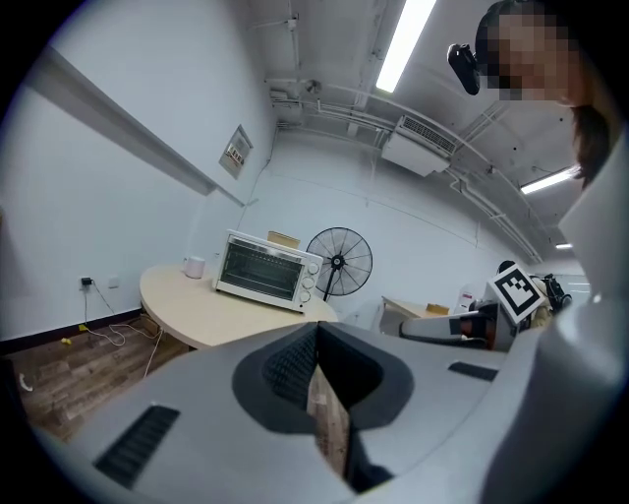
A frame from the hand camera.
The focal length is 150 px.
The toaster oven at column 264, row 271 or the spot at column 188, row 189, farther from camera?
Seen from the camera, of the toaster oven at column 264, row 271 and the spot at column 188, row 189 the further one is the spot at column 188, row 189.
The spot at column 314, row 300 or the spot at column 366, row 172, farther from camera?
Seen from the camera, of the spot at column 314, row 300 and the spot at column 366, row 172 the further one is the spot at column 366, row 172.
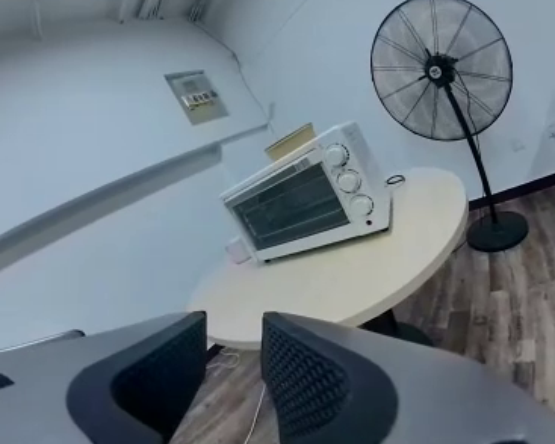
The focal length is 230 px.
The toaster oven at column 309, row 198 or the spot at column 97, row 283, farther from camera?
Seen from the camera, of the toaster oven at column 309, row 198 and the spot at column 97, row 283 the further one is the spot at column 97, row 283.
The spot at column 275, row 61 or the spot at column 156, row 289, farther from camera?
Seen from the camera, of the spot at column 275, row 61 and the spot at column 156, row 289 the further one is the spot at column 275, row 61.
